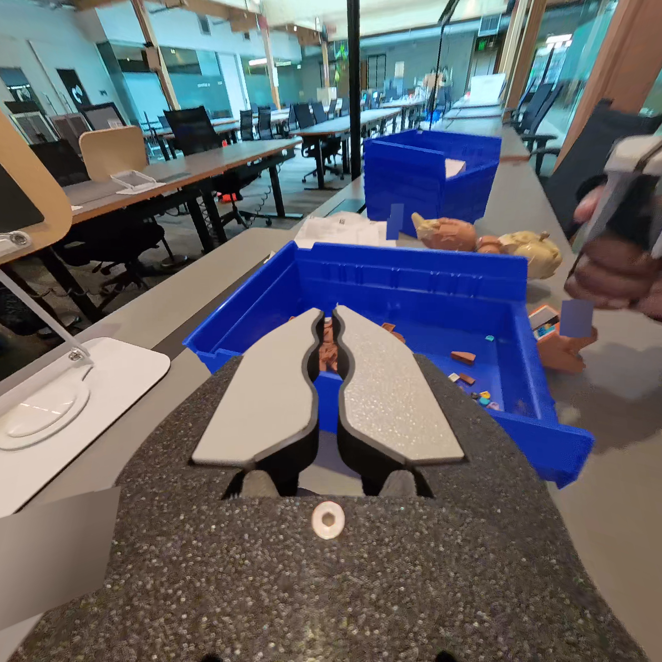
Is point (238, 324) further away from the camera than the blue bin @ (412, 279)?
nope

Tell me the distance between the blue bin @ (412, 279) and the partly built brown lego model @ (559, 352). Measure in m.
0.168 m

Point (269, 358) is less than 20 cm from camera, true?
yep

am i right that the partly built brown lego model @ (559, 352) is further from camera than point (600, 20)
nope

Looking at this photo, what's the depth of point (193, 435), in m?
0.069 m

